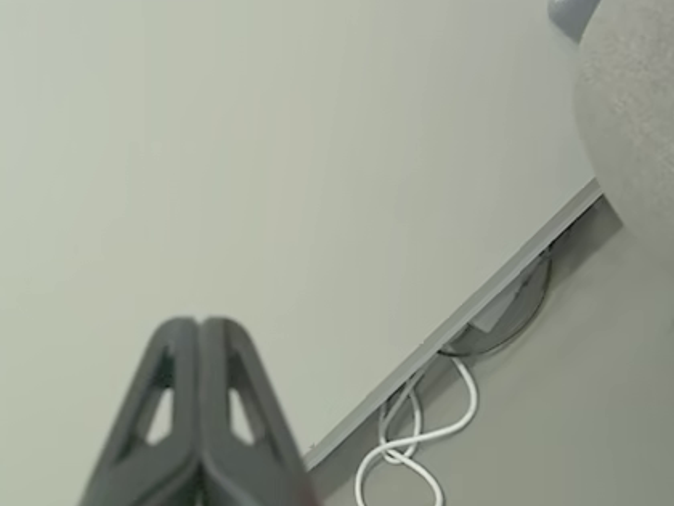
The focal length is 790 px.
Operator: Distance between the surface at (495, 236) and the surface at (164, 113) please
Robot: Around 35.9 centimetres
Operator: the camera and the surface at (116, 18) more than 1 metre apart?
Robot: No
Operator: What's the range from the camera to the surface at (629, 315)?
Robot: Around 80.3 centimetres
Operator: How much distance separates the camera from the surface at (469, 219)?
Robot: Around 83.0 centimetres
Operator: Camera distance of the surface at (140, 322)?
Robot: Around 81.4 centimetres
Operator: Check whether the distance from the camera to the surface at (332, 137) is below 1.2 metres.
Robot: Yes
